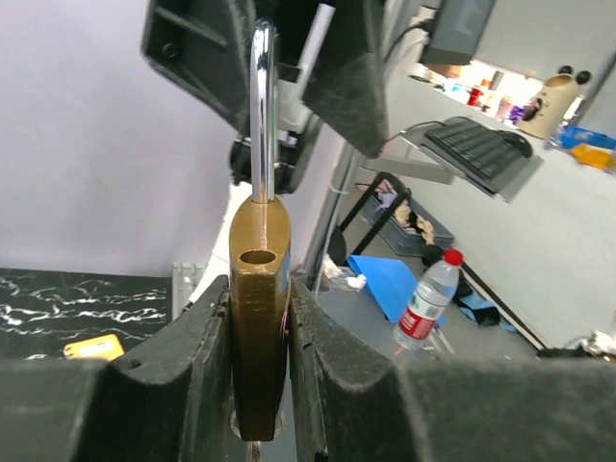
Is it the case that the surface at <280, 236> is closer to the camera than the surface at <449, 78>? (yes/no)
Yes.

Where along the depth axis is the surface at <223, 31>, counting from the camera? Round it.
Somewhere near 16cm.

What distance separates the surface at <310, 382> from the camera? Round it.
8cm.

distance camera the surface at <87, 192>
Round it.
Maybe 72cm.

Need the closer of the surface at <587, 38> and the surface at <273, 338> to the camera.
Pretty sure it's the surface at <273, 338>.

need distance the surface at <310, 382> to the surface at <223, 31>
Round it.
Roughly 13cm in a straight line.

